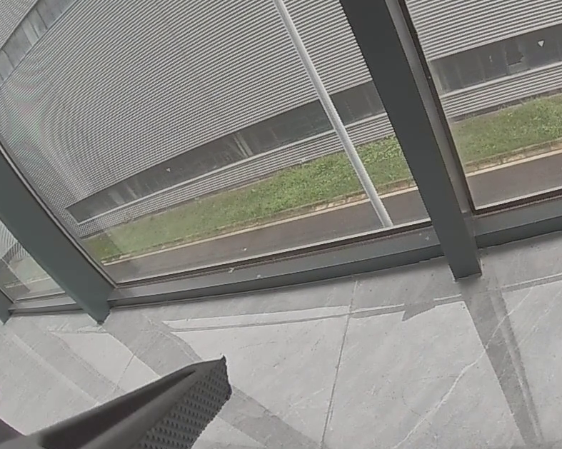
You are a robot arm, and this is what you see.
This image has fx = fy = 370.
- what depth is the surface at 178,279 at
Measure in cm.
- Around 138.8 centimeters.
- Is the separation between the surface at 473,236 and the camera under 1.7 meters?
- yes
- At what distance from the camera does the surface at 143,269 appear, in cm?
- It's roughly 149.2 centimeters from the lens.
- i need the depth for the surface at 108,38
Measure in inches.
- That's 33.6 inches.
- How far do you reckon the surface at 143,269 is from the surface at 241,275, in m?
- ~0.512 meters
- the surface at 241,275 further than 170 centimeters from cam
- no
